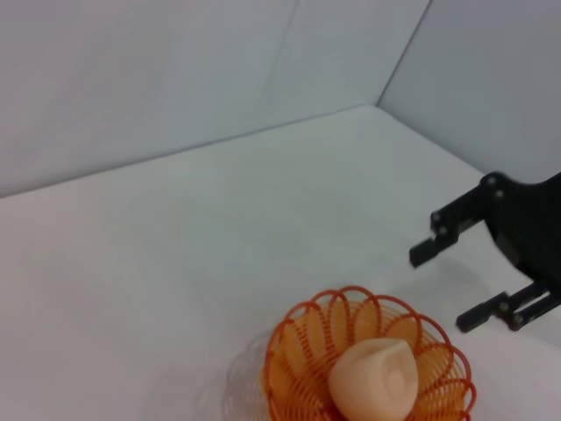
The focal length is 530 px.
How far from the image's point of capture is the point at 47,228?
1.381ft

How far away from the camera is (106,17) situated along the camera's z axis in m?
0.392

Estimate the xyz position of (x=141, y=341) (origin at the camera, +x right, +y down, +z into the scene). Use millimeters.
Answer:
(-92, 89, 370)

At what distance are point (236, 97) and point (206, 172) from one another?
0.307 ft

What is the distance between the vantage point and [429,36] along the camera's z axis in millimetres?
876

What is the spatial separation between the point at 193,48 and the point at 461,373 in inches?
13.96

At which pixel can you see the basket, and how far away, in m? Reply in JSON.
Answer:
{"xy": [298, 345], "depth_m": 0.378}

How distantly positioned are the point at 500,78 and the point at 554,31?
0.314 ft

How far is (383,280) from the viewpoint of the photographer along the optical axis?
1.764 ft

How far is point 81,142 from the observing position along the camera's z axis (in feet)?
1.510

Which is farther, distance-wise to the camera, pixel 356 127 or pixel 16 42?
pixel 356 127

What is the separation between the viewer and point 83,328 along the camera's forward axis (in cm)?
36.1

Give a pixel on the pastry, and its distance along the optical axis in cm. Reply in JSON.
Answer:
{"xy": [376, 381], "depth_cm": 34.4}

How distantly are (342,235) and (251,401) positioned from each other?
250mm

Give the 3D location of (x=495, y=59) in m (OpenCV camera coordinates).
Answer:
(0.339, -0.236, 0.827)

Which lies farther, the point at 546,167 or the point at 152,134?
the point at 546,167

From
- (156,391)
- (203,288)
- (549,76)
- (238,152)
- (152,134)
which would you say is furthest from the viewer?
(549,76)

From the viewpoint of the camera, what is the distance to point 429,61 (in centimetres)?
88.9

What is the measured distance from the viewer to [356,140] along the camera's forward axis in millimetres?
799
